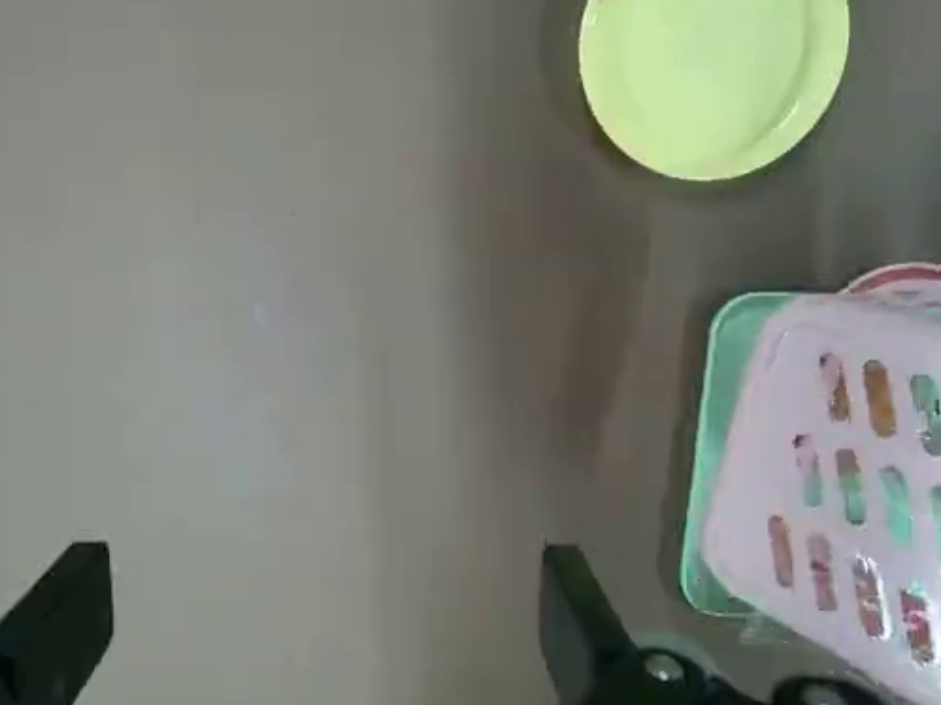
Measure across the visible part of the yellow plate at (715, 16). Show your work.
Real span ≈ 18.6 cm
Edges: (579, 40), (847, 40)
Span in the image = 847 − 579 = 268 px
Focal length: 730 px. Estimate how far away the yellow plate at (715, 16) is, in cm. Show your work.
Distance from the camera = focal length × real span ÷ span in the image = 730 × 18.6 ÷ 268 = 50.7 cm
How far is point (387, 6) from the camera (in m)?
0.518
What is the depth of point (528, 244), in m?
0.547
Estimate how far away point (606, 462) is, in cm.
57.7
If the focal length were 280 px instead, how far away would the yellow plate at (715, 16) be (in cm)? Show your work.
Distance from the camera = focal length × real span ÷ span in the image = 280 × 18.6 ÷ 268 = 19.4 cm
